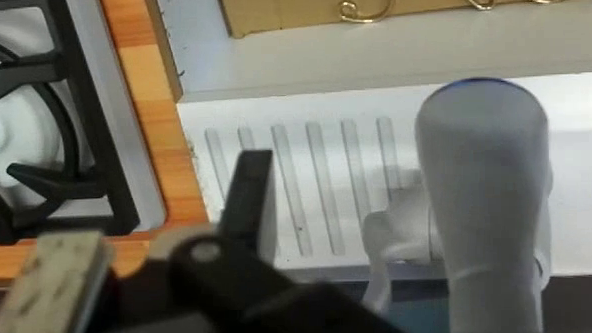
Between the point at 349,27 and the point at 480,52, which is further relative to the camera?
the point at 349,27

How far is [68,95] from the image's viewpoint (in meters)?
0.39

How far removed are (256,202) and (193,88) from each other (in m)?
0.26

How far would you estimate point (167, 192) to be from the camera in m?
0.41

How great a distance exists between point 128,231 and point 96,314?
314 millimetres

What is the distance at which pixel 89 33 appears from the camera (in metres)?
0.37

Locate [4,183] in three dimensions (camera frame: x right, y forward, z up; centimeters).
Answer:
(-16.3, 43.1, -0.8)

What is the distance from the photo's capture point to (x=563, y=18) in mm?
341

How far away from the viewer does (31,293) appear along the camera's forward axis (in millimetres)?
107

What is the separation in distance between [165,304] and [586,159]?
250 millimetres

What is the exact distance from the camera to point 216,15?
0.42 metres

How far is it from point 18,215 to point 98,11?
133 mm

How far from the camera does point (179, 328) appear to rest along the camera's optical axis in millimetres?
115

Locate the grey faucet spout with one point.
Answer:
(485, 203)

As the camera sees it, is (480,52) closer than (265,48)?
Yes

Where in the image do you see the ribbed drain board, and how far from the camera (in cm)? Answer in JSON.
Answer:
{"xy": [331, 185], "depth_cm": 36.3}

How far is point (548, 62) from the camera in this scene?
1.012 ft

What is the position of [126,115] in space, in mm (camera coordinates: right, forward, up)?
(-87, 386, 27)
